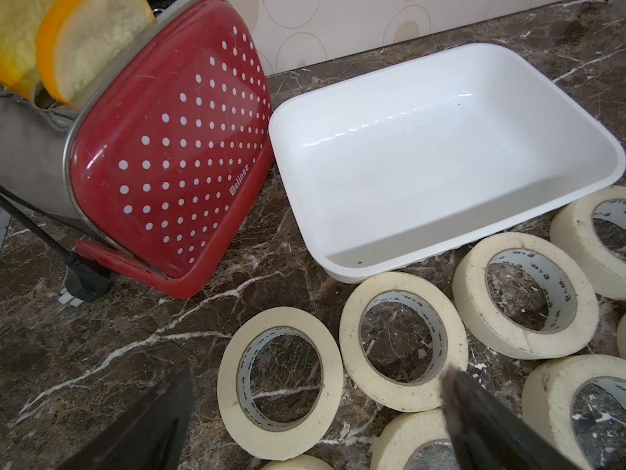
The planar move that aligns the end effector with the roll @ 270,439 is 38 mm to the left and 152 mm down.
The distance from the camera to the roll @ 270,439 is 218 mm.
